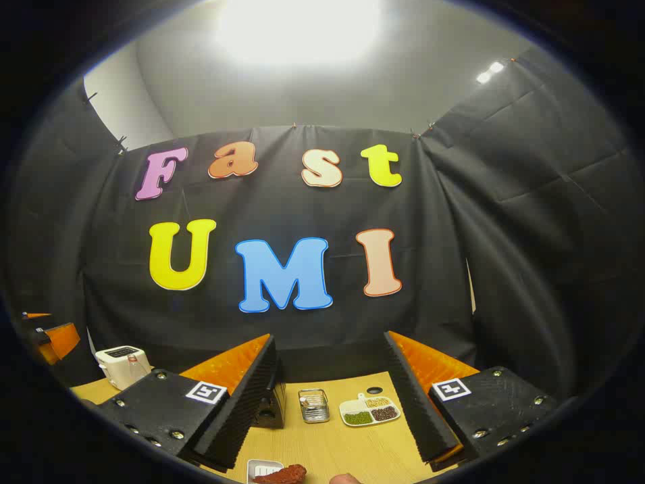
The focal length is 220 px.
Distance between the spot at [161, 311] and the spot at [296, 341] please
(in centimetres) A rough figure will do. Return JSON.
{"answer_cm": 56}

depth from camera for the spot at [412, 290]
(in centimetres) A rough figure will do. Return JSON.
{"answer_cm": 80}

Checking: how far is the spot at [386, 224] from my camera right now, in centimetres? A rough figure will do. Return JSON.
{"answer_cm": 86}

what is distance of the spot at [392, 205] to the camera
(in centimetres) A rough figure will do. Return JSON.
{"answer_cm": 89}

